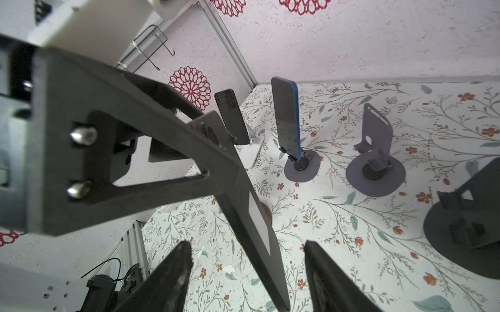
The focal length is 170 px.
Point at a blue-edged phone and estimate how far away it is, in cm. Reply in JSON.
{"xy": [285, 91], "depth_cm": 29.0}
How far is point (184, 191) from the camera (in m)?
0.081
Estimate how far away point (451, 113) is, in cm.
29.9
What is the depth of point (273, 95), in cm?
33.2
